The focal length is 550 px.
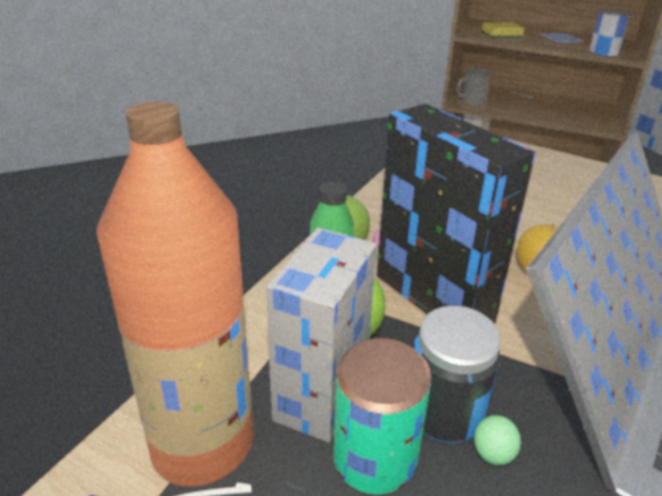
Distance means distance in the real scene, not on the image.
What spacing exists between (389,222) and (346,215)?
0.063m

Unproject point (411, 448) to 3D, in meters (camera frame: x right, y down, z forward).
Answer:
(0.066, 0.160, 0.452)

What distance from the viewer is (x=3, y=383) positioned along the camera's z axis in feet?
5.057

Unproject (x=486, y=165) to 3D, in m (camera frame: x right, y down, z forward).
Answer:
(0.144, -0.076, 0.493)

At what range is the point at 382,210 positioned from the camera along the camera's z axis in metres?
0.645

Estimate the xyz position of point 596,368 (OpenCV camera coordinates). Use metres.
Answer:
(0.228, 0.103, 0.464)

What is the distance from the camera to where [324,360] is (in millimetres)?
457

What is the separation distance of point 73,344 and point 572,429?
4.834ft

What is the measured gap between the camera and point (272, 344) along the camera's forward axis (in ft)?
1.556

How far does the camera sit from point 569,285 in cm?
44.9

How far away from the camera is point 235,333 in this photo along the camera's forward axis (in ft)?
1.386

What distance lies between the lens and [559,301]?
432 millimetres

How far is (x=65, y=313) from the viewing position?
5.744ft

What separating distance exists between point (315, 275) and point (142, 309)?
0.133 m

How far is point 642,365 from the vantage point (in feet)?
1.773
